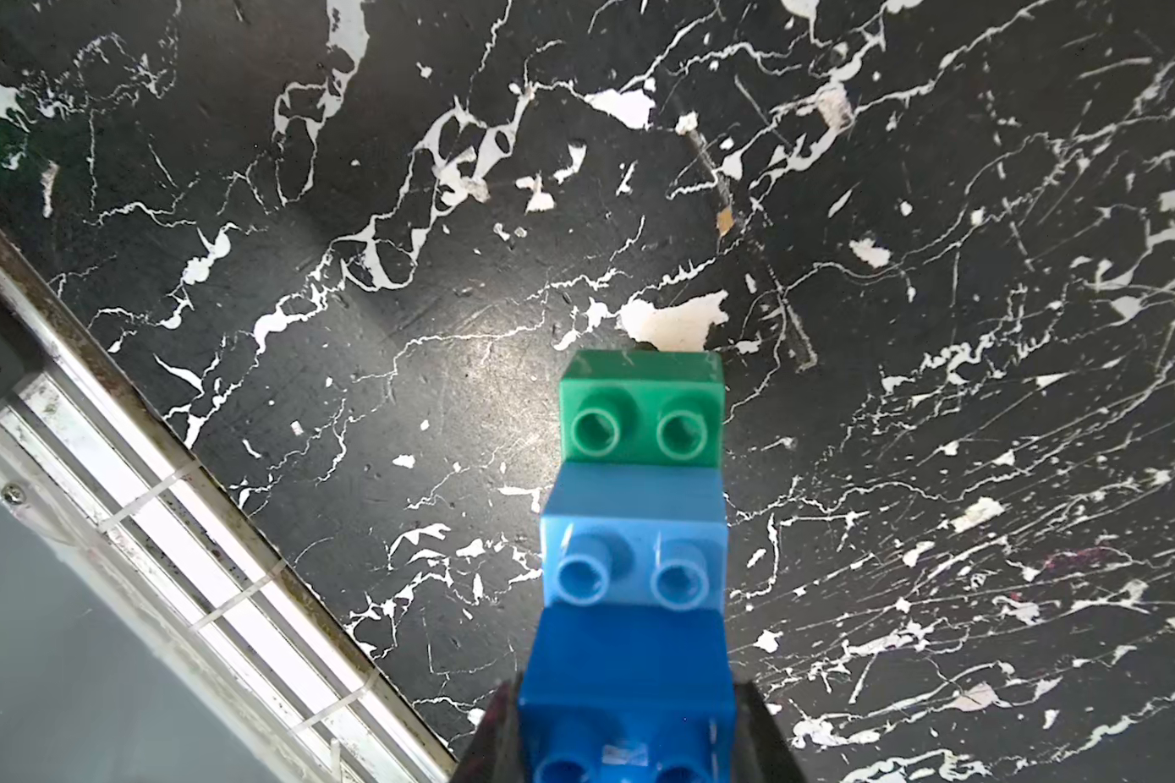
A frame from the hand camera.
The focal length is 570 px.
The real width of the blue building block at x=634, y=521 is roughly 3.2 centimetres.
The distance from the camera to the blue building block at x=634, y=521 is 9.7 centimetres.
